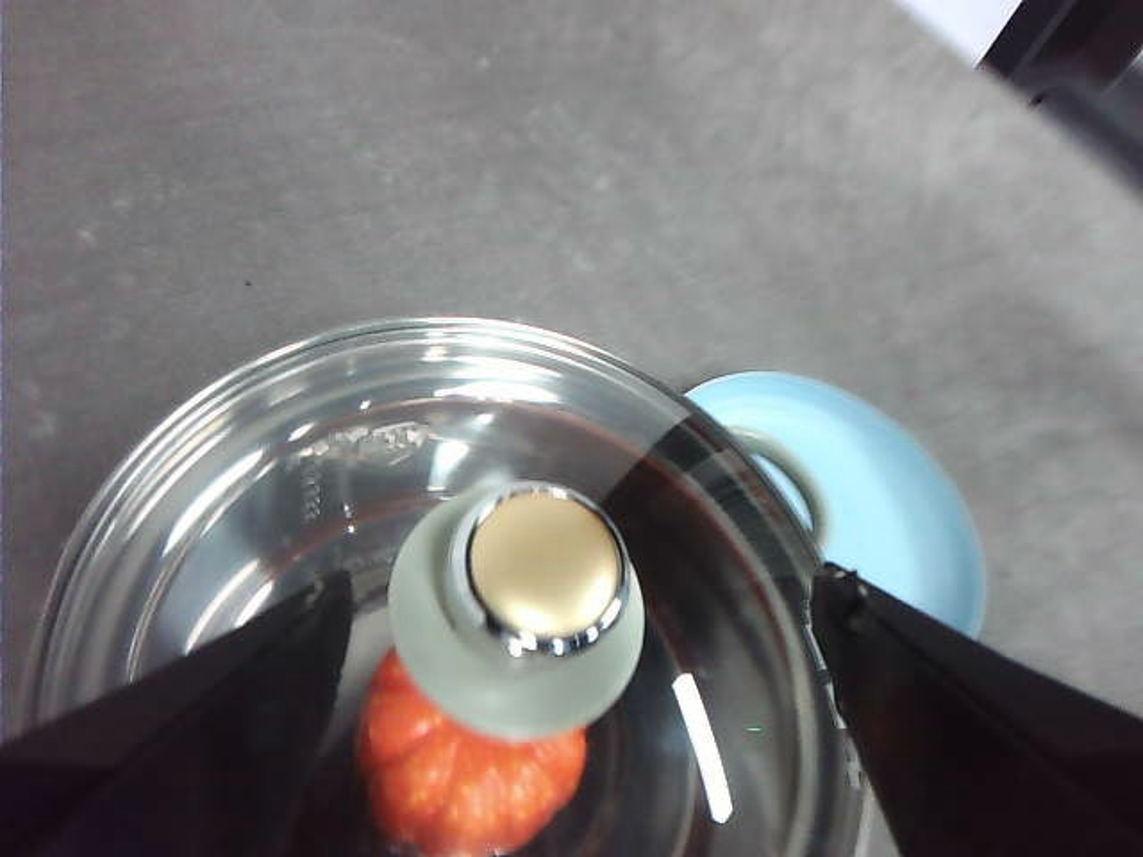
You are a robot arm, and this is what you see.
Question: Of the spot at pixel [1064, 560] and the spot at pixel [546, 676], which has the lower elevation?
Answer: spot at pixel [1064, 560]

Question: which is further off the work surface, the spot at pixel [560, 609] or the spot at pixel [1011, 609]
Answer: spot at pixel [560, 609]

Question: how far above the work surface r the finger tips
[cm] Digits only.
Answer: 25.9

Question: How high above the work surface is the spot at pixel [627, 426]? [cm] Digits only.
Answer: 12.9

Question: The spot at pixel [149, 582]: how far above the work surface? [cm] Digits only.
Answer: 12.9

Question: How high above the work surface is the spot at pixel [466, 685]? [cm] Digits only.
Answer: 17.3

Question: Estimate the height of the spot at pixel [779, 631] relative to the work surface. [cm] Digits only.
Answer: 12.2

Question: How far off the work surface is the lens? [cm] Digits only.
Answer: 37.9

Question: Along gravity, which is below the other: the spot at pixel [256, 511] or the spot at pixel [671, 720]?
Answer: spot at pixel [671, 720]

